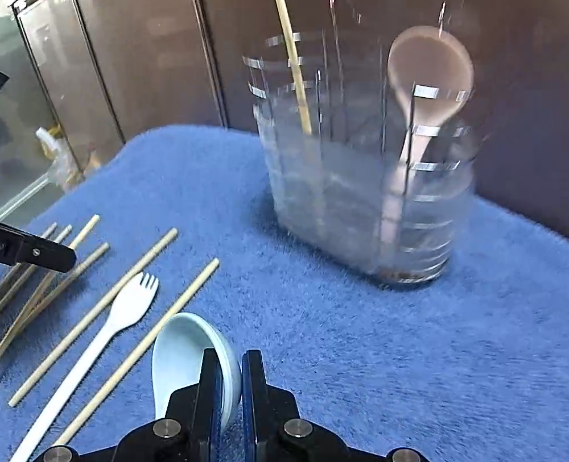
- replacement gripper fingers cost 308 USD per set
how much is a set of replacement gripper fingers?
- 308 USD
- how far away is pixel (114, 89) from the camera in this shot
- I'd say 49 centimeters.
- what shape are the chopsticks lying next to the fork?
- They're long, thin, straight sticks.
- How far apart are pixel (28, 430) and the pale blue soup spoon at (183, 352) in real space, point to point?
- Best guess: 14 centimeters.
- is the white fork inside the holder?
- no, it's lying outside it
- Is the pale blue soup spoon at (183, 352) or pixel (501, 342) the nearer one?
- The pale blue soup spoon at (183, 352) is closest.
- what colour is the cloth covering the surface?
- blue
